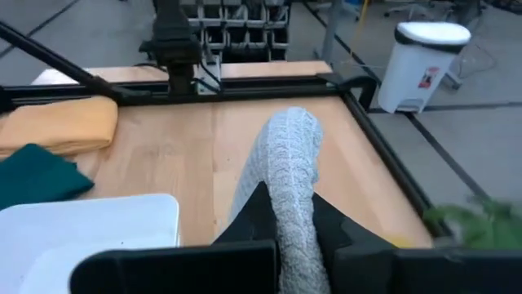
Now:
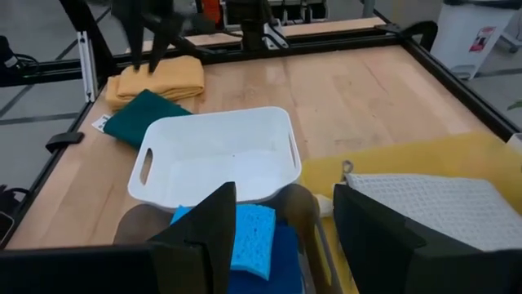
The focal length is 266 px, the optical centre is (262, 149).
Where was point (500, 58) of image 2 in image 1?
[445, 93]
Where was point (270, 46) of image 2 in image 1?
[200, 91]
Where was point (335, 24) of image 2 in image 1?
[278, 66]
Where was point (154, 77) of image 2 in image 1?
[49, 124]
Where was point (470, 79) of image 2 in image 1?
[419, 113]
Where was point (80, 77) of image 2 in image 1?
out of view
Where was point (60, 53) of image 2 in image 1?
out of view
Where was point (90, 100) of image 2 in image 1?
out of view
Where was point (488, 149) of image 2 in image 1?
hidden
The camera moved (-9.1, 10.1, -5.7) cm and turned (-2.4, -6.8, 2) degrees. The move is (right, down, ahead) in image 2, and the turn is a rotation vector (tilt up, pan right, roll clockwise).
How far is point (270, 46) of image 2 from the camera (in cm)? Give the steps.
Same point in image 1: (200, 91)
Lens distortion: small
Corrected for the turn = (200, 91) rotated by (2.4, 6.8, -2) degrees = (230, 82)
Disparity in x = 230 − 270 = -40 px
Pixels from centre = 230 − 262 = -32 px
Depth = (focal length × move right − pixels from centre × move ahead) ÷ disparity = (266 × (-9.1) − (-32) × (-5.7)) ÷ (-40) = (-2420.6 − 182.4) ÷ (-40) = -2603 ÷ (-40) = 65.1 cm
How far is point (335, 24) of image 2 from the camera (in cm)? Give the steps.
Same point in image 1: (278, 66)
Lens distortion: small
Corrected for the turn = (278, 66) rotated by (2.4, 6.8, -2) degrees = (307, 51)
Disparity in x = 307 − 335 = -28 px
Pixels from centre = 307 − 262 = 45 px
Depth = (focal length × move right − pixels from centre × move ahead) ÷ disparity = (266 × (-9.1) − 45 × (-5.7)) ÷ (-28) = (-2420.6 − (-256.5)) ÷ (-28) = -2164.1 ÷ (-28) = 77.3 cm
